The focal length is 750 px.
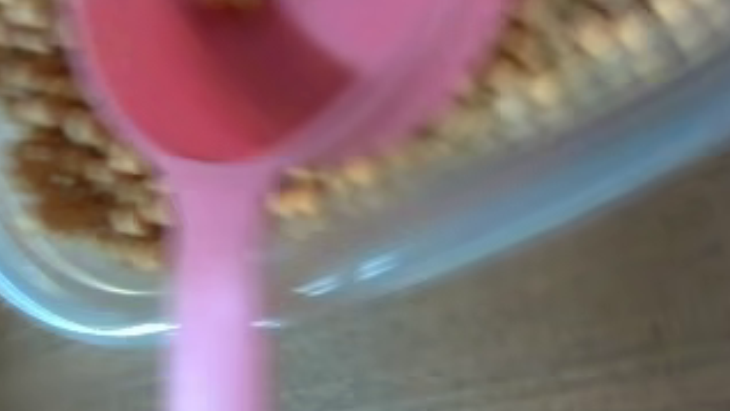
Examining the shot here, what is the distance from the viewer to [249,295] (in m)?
0.12

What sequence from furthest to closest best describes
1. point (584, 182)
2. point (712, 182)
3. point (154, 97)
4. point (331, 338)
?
1. point (331, 338)
2. point (712, 182)
3. point (154, 97)
4. point (584, 182)

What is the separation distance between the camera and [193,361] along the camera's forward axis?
0.11 metres

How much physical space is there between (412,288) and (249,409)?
82 millimetres

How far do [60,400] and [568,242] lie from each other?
17.4 centimetres

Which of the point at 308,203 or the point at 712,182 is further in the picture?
the point at 712,182

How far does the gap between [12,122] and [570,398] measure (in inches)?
5.55

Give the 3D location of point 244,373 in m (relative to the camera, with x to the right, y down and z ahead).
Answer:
(-0.019, 0.026, 0.114)

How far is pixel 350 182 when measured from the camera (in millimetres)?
130

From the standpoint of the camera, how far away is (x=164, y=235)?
136 millimetres

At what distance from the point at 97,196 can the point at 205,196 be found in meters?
0.04

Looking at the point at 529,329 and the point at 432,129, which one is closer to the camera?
the point at 432,129

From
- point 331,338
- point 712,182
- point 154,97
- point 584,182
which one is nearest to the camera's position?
point 584,182

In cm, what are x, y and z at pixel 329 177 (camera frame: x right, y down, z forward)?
(-0.6, -0.5, 12.8)

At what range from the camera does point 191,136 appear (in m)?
0.12

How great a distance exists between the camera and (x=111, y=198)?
0.14 m

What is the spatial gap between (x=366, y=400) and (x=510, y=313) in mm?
48

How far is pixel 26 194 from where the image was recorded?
0.14m

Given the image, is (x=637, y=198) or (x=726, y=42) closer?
(x=726, y=42)

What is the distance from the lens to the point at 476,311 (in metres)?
0.19

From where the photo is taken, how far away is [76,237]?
13.7cm

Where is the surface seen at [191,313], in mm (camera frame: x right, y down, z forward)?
(-27, 17, 115)

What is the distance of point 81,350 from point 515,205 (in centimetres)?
17.6
